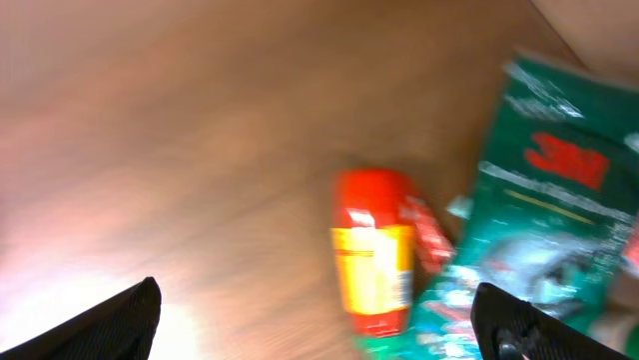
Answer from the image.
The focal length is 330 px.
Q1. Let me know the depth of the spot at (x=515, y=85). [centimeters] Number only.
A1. 29.3

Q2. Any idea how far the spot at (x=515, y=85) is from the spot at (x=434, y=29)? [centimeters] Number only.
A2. 11.5

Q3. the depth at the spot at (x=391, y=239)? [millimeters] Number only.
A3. 273

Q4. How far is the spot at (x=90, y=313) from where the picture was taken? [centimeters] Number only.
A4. 7.1

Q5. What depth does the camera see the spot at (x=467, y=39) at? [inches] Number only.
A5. 13.9

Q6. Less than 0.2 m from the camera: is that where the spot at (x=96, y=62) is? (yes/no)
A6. No

